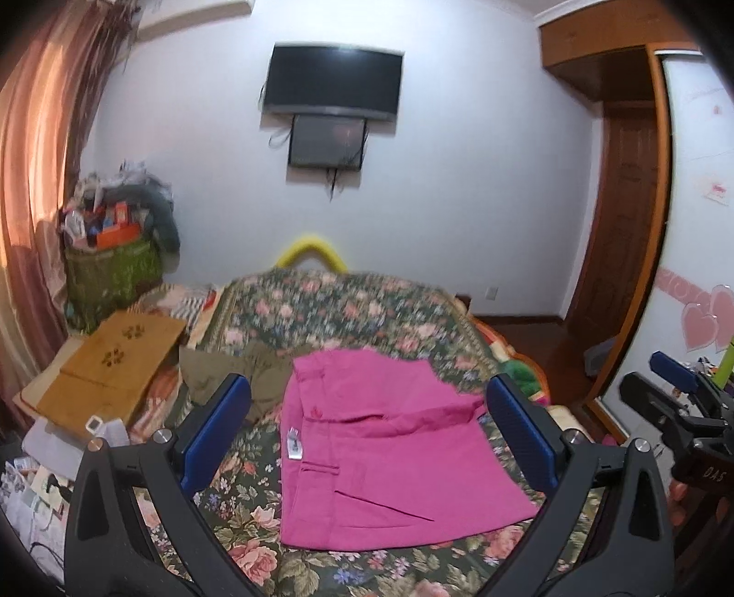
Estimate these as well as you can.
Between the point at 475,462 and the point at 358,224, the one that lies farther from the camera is the point at 358,224.
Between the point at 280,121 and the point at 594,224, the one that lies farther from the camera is the point at 594,224.
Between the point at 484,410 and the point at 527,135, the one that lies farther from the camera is the point at 527,135.
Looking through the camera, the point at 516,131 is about 4.8 feet away.
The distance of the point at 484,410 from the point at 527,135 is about 6.3 feet.
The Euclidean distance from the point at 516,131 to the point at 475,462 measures 6.5 feet.
